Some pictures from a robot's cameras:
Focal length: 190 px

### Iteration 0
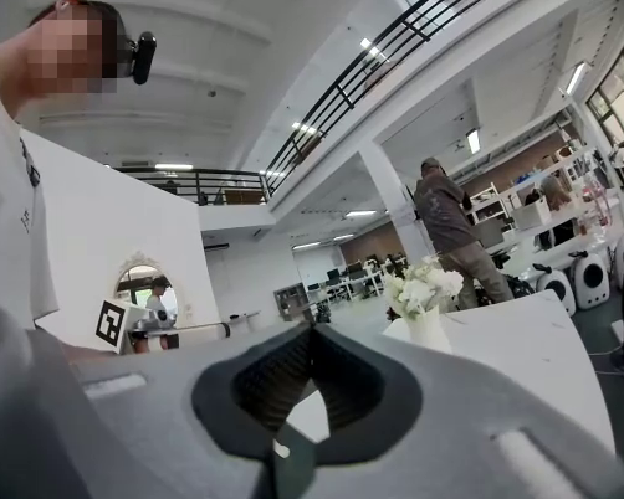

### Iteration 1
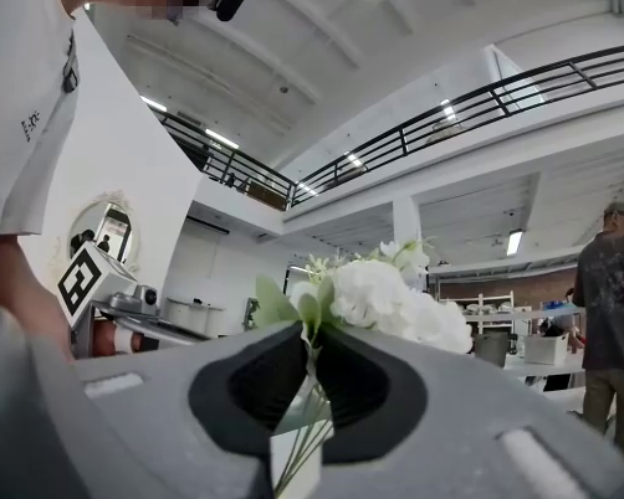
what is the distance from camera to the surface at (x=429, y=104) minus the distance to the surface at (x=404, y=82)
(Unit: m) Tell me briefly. Close to 1.1 m.
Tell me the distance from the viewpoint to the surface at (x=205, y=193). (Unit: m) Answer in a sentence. The surface at (x=205, y=193) sits about 2.7 m away.
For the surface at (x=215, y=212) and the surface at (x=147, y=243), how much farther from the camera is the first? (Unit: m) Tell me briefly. 1.9 m more distance.
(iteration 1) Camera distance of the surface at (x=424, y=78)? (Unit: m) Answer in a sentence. I'd say 3.0 m.
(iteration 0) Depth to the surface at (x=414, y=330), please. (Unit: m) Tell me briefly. 0.3 m or so.
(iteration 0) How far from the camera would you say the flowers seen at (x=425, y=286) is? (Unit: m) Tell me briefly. 0.3 m, roughly.
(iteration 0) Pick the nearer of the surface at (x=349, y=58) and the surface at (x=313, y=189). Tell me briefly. Closer: the surface at (x=313, y=189)
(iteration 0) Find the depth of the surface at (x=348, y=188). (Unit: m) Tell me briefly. Somewhere near 3.6 m.
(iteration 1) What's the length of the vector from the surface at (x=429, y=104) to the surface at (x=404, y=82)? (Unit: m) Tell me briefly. Around 1.8 m, point to point.
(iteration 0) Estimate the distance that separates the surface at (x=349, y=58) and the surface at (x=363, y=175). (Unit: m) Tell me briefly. Close to 3.6 m.
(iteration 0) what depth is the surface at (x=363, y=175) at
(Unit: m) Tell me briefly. 3.2 m or so.
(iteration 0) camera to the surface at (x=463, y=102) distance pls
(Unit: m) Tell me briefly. Maybe 1.8 m.
